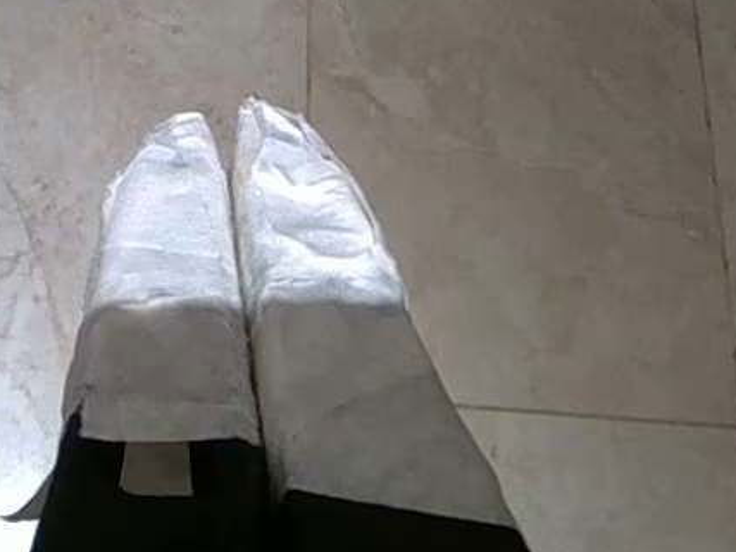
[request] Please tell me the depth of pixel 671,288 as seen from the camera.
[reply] It's about 90.8 centimeters away.
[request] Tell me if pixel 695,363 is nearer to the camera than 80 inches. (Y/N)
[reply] Y
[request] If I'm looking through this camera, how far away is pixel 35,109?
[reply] It's roughly 80.8 centimeters from the lens.
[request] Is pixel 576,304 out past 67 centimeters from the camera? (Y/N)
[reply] Y
